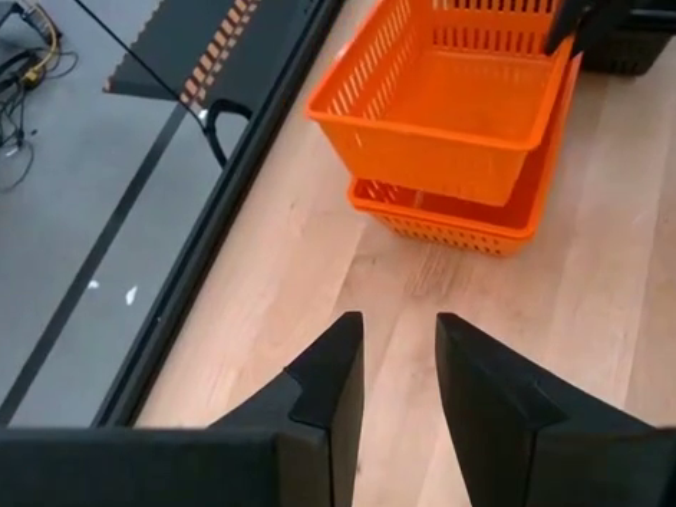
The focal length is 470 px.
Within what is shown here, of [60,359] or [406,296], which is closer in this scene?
[406,296]

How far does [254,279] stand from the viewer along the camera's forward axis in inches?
14.28

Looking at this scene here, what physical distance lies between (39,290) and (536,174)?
1796 millimetres

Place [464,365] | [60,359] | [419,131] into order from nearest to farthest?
[464,365] < [419,131] < [60,359]

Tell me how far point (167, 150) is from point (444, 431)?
1.680m

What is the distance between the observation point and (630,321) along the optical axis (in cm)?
26.8

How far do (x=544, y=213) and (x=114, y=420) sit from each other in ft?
1.091

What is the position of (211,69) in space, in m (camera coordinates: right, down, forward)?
(-0.474, -0.691, 1.771)

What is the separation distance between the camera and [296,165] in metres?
0.397

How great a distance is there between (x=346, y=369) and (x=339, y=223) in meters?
0.287

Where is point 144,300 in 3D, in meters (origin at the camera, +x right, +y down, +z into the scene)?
(-0.605, 0.148, 1.475)

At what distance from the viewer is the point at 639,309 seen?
270 millimetres

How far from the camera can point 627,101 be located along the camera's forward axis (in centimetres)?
32.7

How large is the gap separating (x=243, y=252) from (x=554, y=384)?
1.072ft

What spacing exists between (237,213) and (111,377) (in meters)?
1.228

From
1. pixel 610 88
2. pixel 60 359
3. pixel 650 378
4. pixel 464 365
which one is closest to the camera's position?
pixel 464 365

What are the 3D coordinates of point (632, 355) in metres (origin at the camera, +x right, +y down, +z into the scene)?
(0.171, 0.059, 0.261)

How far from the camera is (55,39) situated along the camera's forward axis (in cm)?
222.4

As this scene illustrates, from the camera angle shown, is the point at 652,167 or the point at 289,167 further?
the point at 289,167

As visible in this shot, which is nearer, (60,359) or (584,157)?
(584,157)

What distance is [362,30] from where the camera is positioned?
272mm

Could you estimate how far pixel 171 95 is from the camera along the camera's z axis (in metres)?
1.809

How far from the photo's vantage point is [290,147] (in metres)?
0.407
